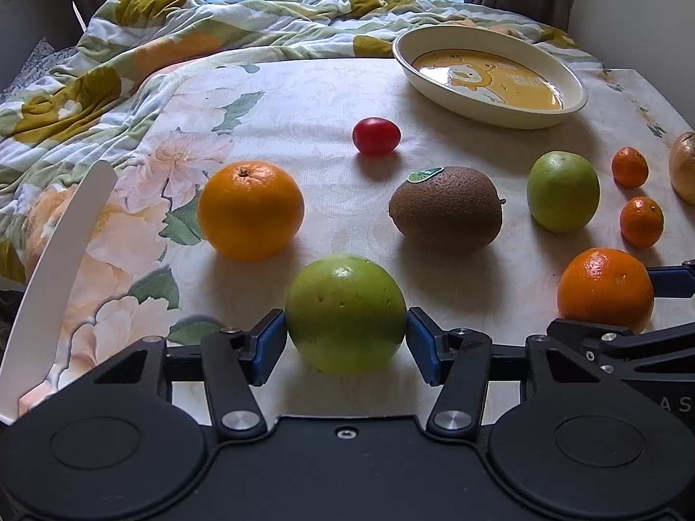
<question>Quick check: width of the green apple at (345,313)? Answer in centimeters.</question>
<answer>The true width of the green apple at (345,313) is 4.6 centimeters.</answer>
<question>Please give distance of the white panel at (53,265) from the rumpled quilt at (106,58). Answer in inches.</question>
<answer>The distance separating the white panel at (53,265) and the rumpled quilt at (106,58) is roughly 36.4 inches.</answer>
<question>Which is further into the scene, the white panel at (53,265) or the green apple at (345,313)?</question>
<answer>When the white panel at (53,265) and the green apple at (345,313) are compared by camera distance, the farther is the white panel.</answer>
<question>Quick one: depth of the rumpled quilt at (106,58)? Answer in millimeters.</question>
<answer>The rumpled quilt at (106,58) has a depth from the camera of 746 millimeters.</answer>
